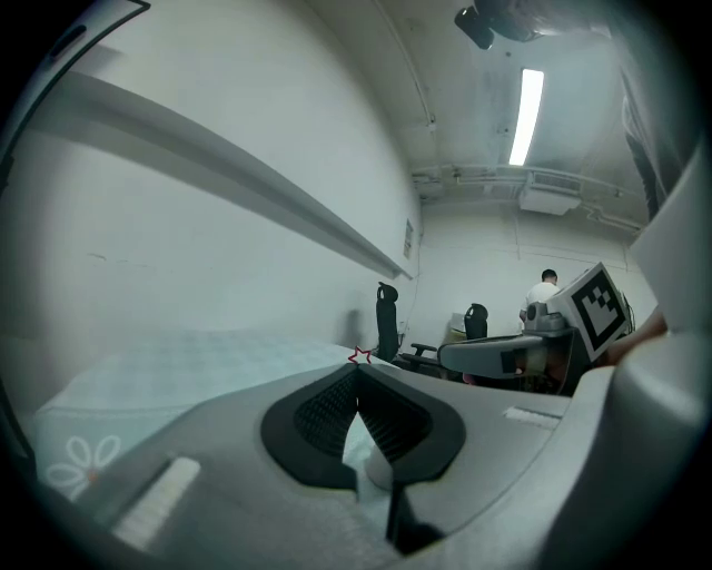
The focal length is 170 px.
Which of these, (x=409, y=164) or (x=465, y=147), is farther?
(x=409, y=164)

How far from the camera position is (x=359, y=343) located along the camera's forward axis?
70.31 inches

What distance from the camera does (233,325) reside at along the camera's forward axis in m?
0.672

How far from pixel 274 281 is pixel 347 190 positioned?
29.35 inches

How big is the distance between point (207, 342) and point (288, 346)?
32.9 centimetres

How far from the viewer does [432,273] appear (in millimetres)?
2796

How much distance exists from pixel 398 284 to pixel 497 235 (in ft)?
6.405

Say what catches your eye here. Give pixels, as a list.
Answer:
- person [544,293]
- star [359,357]

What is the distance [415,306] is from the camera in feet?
9.349

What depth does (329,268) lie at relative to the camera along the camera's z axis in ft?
4.056

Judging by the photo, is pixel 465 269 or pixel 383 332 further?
pixel 465 269

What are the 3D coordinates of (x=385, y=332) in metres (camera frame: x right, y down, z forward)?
(0.231, 0.387, 1.266)

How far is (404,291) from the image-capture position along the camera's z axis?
8.694 feet

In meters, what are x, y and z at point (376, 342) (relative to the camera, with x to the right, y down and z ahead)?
(0.284, 0.816, 2.209)

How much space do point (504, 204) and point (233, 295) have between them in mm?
3858

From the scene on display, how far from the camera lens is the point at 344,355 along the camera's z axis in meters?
0.724

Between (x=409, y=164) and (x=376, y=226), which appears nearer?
(x=376, y=226)

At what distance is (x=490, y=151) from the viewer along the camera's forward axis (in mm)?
1591
